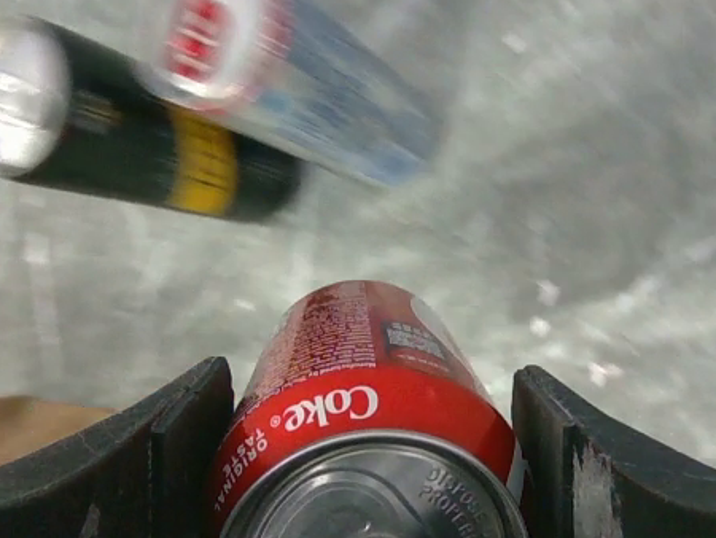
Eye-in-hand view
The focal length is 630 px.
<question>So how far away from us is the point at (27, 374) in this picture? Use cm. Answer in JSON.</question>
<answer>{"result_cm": 43.0}</answer>
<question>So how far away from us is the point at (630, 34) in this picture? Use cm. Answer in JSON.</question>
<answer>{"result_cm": 26.2}</answer>
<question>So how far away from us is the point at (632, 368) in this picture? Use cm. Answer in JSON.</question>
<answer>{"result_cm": 25.0}</answer>
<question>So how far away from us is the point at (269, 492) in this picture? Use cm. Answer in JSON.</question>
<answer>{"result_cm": 9.9}</answer>
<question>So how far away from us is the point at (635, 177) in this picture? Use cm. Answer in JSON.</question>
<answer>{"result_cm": 25.6}</answer>
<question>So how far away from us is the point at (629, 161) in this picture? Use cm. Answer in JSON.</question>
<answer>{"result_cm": 25.8}</answer>
